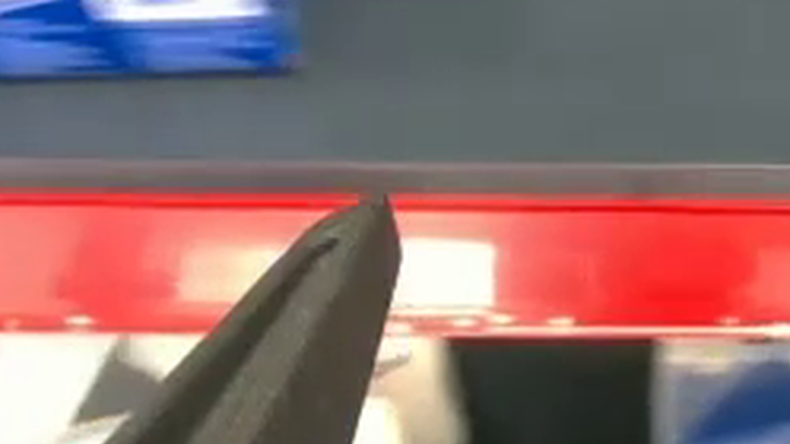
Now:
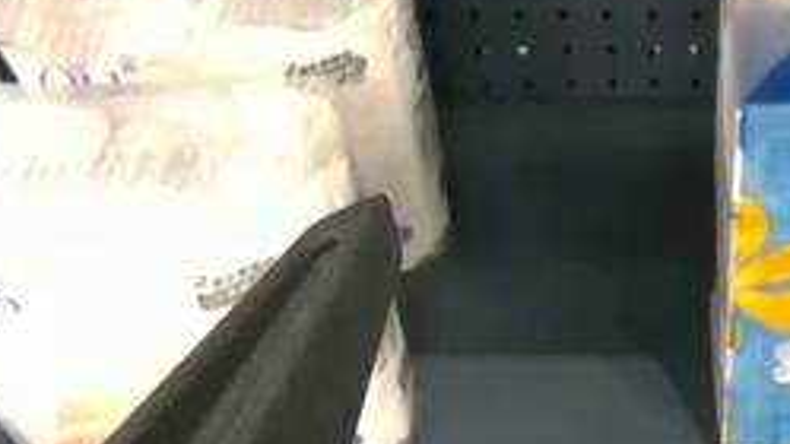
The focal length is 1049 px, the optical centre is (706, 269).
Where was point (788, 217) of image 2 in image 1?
out of view
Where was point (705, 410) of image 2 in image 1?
out of view
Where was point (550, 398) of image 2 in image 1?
out of view
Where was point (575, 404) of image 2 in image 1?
out of view
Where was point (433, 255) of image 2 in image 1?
out of view
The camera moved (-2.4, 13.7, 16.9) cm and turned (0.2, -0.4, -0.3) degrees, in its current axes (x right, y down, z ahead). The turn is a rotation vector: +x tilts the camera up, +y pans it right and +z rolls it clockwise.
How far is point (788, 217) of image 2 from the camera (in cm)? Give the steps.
Match in image 1: out of view, so can't triangulate
Estimated depth ≈ 34.5 cm
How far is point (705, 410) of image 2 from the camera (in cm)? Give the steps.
Match in image 1: out of view, so can't triangulate
Estimated depth ≈ 47.7 cm
